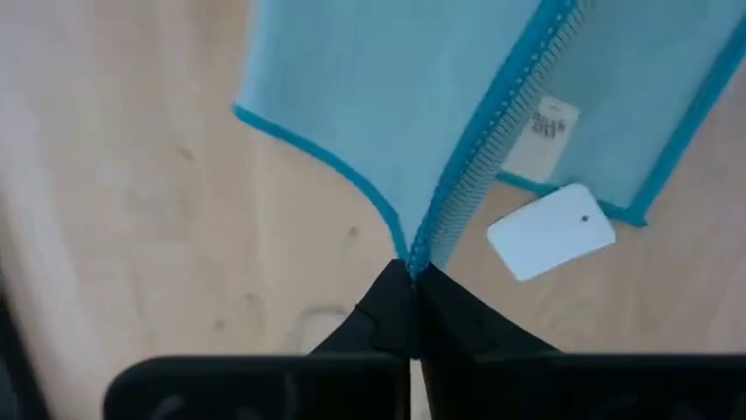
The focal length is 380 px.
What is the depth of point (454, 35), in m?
0.157
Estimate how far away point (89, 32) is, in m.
0.190
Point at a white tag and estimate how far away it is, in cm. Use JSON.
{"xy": [532, 159], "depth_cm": 17.0}
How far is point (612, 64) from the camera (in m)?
0.151
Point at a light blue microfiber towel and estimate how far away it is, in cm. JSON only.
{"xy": [408, 86], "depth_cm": 16.8}
